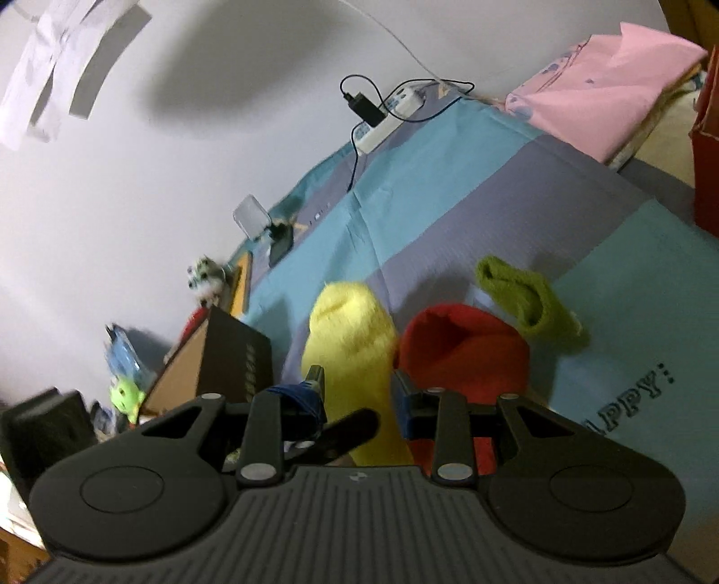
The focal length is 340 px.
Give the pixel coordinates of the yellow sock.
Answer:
[351, 342]

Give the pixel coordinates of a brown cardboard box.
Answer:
(216, 364)

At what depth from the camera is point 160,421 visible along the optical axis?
0.07m

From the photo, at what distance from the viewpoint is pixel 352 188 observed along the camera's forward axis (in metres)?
0.56

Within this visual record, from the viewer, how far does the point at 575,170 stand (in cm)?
24.4

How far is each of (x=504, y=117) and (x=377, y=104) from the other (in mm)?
335

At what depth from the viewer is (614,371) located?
153 millimetres

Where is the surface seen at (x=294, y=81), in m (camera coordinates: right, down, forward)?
(-0.132, -0.427, 0.562)

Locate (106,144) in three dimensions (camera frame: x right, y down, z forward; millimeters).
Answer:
(-582, -344, 541)

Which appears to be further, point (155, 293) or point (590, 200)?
point (155, 293)

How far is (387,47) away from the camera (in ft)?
1.77

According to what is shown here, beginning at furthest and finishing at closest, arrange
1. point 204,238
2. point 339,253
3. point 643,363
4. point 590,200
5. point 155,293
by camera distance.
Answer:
point 155,293 > point 204,238 > point 339,253 > point 590,200 > point 643,363

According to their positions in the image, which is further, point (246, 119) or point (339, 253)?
point (246, 119)

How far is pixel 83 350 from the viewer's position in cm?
90.2

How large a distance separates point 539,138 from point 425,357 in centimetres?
28.3

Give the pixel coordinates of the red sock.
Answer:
(463,355)

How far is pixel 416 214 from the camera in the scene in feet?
1.27

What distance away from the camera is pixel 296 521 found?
47 millimetres

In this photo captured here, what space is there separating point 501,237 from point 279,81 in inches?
21.67

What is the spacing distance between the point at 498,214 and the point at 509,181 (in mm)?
46
